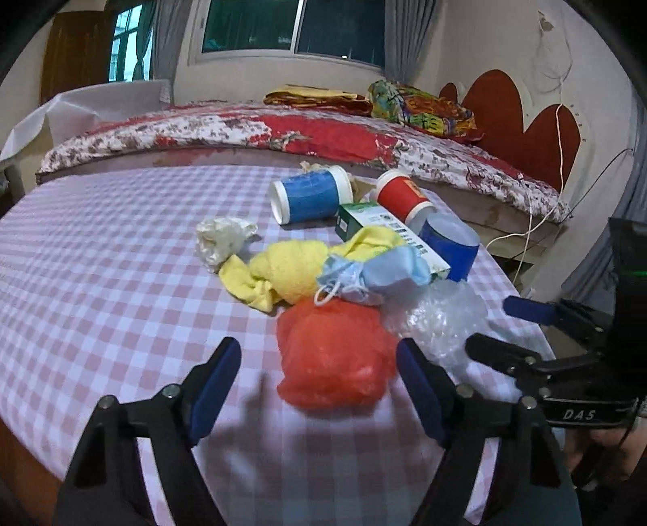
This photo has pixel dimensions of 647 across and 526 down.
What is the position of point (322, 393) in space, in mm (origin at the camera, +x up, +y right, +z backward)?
(-51, 3, -100)

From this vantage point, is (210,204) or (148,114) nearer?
(210,204)

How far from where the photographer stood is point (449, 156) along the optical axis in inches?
20.41

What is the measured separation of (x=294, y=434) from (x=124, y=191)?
0.466m

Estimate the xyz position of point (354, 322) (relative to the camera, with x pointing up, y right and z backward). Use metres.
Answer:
(-0.025, 0.020, -0.128)

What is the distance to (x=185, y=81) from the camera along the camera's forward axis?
4.495 ft

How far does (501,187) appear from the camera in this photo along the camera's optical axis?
515mm

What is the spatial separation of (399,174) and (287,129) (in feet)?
0.972

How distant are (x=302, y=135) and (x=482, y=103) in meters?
1.329

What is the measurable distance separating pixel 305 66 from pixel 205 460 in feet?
7.325

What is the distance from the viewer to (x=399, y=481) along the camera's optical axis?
103 mm

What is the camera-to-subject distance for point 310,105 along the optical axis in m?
0.938

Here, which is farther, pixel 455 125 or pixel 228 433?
pixel 455 125

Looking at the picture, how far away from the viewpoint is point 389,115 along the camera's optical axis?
1137 millimetres

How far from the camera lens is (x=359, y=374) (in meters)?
0.097

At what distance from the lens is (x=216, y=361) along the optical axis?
91 millimetres

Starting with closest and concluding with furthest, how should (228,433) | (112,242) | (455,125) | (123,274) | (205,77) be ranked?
(228,433) < (123,274) < (112,242) < (455,125) < (205,77)
